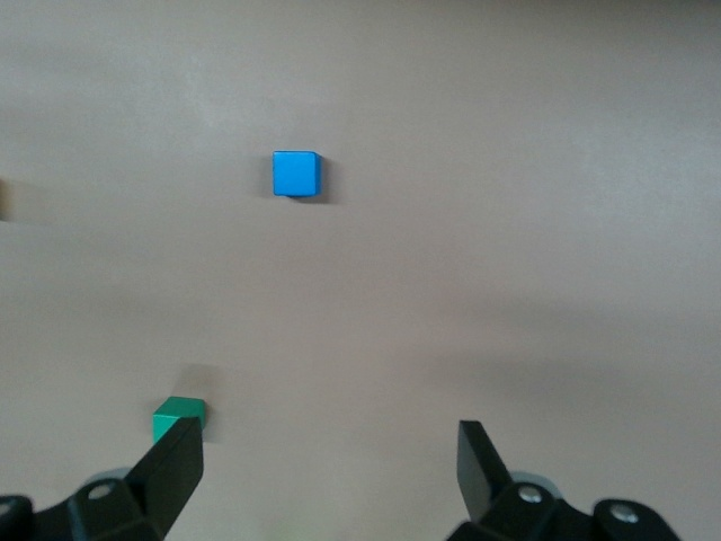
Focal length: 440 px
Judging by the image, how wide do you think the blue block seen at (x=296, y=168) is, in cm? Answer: Approximately 5.4 cm
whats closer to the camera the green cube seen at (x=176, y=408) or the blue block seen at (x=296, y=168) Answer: The blue block
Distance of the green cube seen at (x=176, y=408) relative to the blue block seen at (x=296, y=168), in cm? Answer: Approximately 36.2 cm
